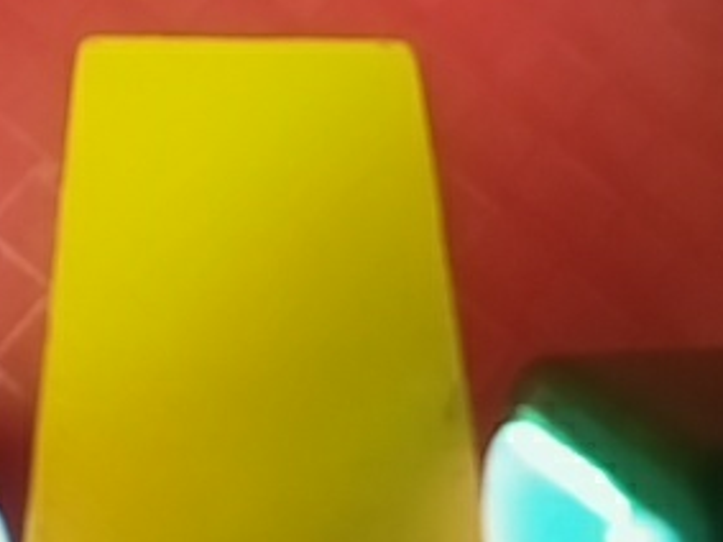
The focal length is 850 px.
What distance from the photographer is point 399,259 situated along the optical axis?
6.8cm

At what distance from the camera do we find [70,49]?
7.5 centimetres

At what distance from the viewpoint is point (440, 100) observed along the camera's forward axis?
8.0 cm

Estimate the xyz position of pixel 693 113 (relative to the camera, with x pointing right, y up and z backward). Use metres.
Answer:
(0.032, 0.015, -0.084)

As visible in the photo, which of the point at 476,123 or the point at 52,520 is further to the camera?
the point at 476,123

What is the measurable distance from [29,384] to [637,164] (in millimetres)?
60

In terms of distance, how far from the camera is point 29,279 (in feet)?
0.24

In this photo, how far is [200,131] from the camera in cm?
6.9

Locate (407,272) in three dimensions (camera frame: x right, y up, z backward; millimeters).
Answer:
(4, 0, -68)

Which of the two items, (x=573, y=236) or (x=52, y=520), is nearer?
(x=52, y=520)

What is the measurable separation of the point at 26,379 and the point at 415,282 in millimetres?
35

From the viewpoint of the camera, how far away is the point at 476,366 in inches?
3.09

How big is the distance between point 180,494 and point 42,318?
0.02 meters

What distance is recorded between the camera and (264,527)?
2.44 inches

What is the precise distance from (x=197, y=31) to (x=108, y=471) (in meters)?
0.04

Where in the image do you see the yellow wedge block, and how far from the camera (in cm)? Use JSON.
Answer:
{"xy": [251, 430], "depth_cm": 6.3}

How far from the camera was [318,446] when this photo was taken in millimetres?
64
